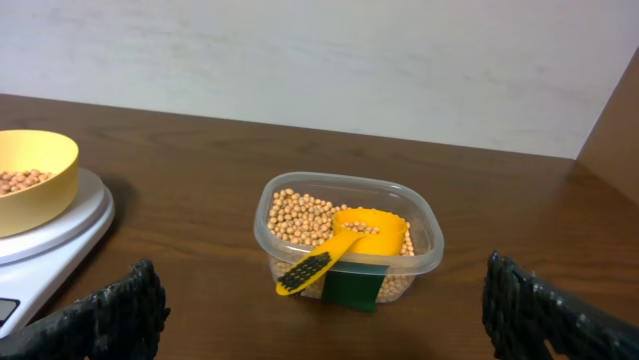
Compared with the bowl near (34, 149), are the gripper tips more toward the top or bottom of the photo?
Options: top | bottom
bottom
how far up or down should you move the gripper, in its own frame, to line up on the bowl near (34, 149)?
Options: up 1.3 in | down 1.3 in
down 1.3 in
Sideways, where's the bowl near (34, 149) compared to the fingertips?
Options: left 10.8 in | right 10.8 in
left 10.8 in
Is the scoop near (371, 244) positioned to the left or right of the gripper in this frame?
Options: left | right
right
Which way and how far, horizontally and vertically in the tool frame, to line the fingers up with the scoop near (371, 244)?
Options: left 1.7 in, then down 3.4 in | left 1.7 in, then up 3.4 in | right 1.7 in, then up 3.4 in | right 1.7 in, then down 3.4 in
right 1.7 in, then down 3.4 in
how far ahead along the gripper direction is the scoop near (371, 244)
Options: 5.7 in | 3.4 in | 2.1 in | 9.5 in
5.7 in
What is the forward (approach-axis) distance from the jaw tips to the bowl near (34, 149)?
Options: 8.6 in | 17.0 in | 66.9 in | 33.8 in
8.6 in
